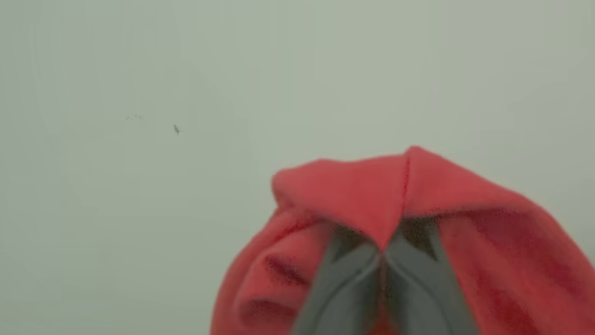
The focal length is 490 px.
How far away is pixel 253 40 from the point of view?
1.497 ft

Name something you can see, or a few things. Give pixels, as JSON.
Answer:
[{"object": "red cloth", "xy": [536, 318]}]

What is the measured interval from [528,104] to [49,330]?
1.830 feet

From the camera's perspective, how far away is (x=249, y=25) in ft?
1.481

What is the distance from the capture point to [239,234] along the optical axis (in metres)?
0.510

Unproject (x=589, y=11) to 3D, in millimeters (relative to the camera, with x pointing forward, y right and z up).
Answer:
(539, 358, 192)

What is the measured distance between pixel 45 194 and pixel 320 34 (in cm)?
28.1

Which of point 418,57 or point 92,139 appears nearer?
point 92,139

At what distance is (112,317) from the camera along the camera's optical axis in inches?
19.76

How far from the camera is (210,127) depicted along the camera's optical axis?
47.1 cm

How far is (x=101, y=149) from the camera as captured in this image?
45.4 centimetres

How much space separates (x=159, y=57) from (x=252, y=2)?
0.095 metres

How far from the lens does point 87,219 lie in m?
0.469

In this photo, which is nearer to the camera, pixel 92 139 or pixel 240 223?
pixel 92 139

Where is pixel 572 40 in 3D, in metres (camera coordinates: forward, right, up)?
(0.545, 0.337, 0.157)

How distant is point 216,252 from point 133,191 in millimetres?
100

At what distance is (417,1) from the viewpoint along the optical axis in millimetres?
483
